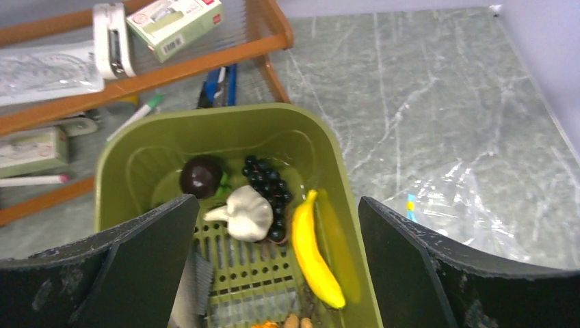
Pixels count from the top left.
1. how far in front of the tool tip is the banana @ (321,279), along the approach
Report lengths in cm.
4.9 cm
2. Please report the left/right offset of the banana from the gripper. Report lengths in cm.
4.8 cm right
